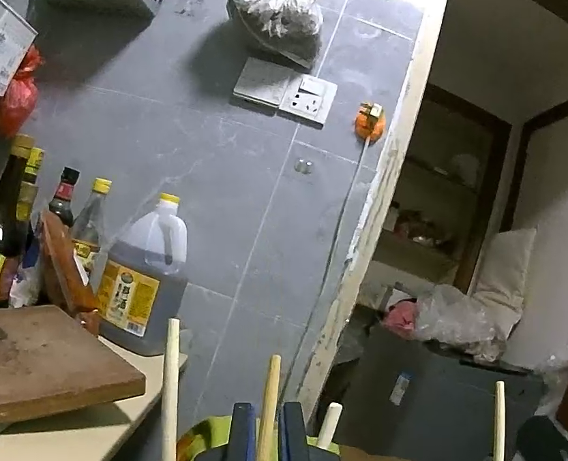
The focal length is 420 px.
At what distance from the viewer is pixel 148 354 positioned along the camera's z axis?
2.013ft

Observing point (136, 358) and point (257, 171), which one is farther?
point (257, 171)

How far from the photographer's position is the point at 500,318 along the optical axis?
4.964ft

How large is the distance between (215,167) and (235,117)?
3.88 inches

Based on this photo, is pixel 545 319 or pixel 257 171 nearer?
pixel 257 171

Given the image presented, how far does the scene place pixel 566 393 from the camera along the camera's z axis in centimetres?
85.4

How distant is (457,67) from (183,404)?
208.0cm

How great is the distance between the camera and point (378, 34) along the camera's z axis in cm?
76.0

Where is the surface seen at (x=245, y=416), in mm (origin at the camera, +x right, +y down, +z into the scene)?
(-11, 51, 107)

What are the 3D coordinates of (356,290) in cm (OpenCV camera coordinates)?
(13.1, 10.6, 74.6)

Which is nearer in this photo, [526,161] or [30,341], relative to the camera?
[30,341]

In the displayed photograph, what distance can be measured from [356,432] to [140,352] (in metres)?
1.01

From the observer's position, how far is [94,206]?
0.70 metres

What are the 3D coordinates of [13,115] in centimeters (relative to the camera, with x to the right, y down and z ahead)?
(-48.8, -23.8, 64.0)

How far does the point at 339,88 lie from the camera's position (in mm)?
746

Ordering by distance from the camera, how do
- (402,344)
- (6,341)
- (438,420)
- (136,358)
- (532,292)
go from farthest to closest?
(532,292)
(402,344)
(438,420)
(136,358)
(6,341)

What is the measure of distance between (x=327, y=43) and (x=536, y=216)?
136.8 cm

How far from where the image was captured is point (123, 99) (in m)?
0.73

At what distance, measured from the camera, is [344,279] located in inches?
28.77

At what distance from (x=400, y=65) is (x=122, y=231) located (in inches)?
24.02

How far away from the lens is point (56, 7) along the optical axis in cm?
71.0

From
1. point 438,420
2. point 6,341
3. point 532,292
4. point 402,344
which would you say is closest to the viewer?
point 6,341

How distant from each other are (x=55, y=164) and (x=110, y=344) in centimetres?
37.2
